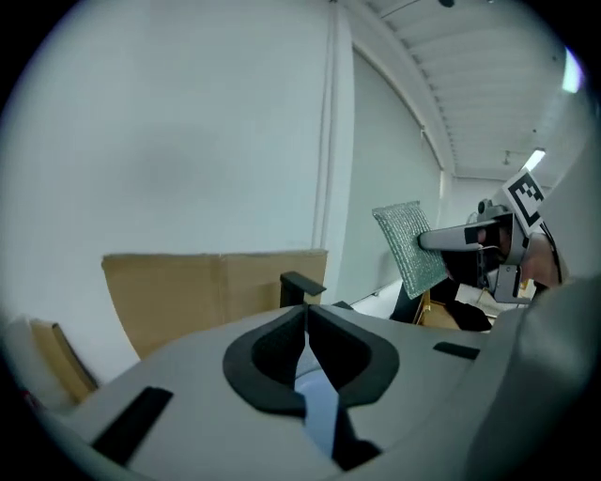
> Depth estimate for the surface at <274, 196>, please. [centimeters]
It's 37.0cm away.
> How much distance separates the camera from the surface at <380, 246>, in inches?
Somewhere near 44.2in.
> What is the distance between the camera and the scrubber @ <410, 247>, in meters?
It's roughly 0.169m from the lens.
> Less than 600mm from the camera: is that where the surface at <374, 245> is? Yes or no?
No.
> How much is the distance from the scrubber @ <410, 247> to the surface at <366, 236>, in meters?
Looks like 0.881m.
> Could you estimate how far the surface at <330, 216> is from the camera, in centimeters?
I'd estimate 44.6cm.
